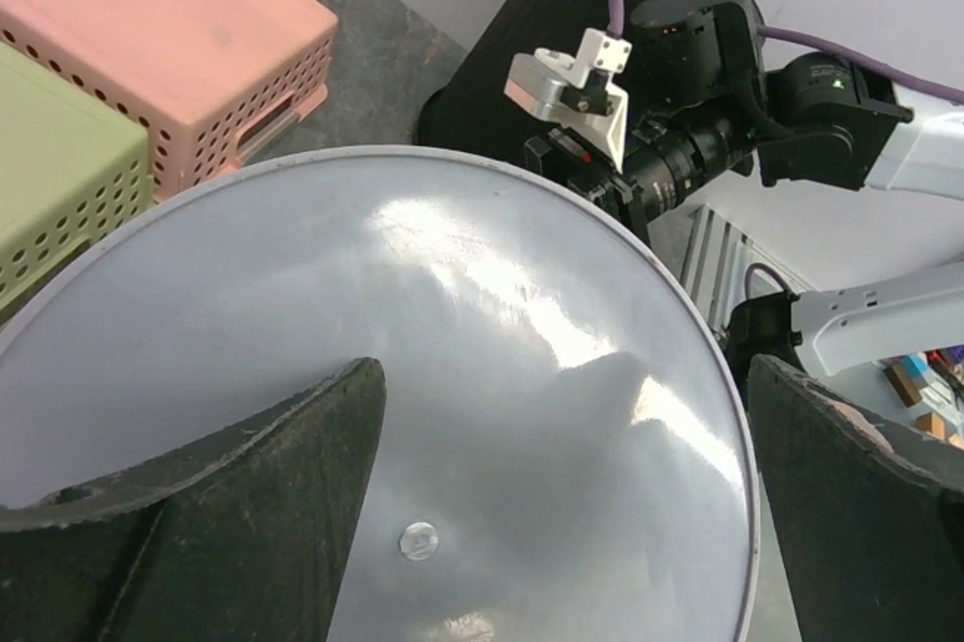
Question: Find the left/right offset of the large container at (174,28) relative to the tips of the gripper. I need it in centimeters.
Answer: left by 27.1 cm

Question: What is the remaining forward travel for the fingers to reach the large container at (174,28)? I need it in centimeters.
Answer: 34.2 cm

